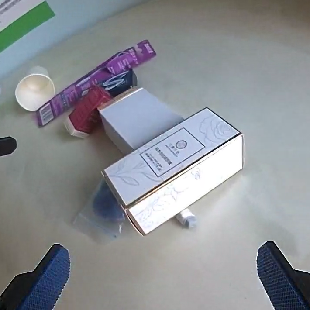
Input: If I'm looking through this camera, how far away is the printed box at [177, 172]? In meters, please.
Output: 0.199
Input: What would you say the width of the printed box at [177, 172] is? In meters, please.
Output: 0.064
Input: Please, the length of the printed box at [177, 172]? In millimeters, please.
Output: 110
